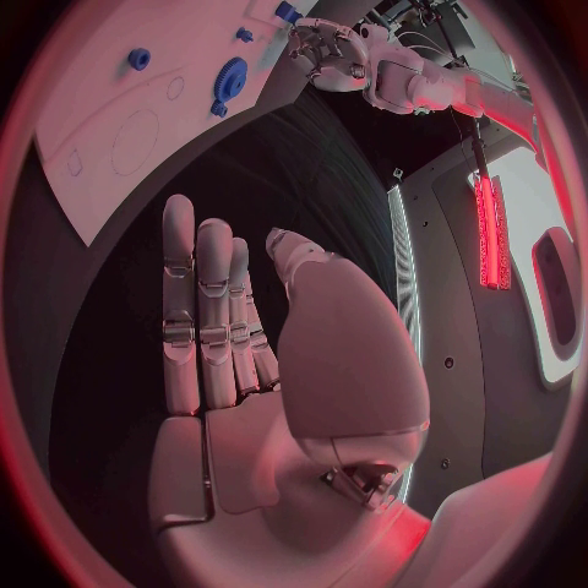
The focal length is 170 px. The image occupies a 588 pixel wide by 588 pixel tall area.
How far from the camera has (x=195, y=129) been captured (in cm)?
18.4

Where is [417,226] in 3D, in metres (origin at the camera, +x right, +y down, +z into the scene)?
(1.628, -0.691, 1.667)

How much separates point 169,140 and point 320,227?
2.822 ft

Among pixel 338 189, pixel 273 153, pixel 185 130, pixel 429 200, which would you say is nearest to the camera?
pixel 185 130

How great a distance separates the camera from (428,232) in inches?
58.17

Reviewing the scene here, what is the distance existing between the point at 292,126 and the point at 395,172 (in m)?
2.30

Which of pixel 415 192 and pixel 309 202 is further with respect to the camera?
pixel 415 192

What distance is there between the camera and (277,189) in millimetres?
765

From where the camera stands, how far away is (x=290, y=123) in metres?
1.01

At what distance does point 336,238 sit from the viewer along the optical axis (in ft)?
3.31

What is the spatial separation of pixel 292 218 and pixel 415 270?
4.991 ft

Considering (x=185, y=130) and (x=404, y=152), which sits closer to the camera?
(x=185, y=130)

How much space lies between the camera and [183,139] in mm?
175

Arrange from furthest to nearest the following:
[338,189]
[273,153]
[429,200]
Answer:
[429,200] > [338,189] > [273,153]

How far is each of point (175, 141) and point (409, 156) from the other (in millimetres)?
3242

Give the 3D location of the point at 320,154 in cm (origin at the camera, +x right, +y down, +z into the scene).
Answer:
(25.5, -90.5, 115.5)

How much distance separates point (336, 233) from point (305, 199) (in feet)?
0.90

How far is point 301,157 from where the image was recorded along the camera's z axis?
3.213 feet

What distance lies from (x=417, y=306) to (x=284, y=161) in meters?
1.51

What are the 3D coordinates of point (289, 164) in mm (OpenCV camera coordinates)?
(4, -616, 874)

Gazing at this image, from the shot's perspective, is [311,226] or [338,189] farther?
[338,189]

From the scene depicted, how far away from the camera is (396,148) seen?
1.98 m

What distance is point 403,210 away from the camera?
2.00 metres
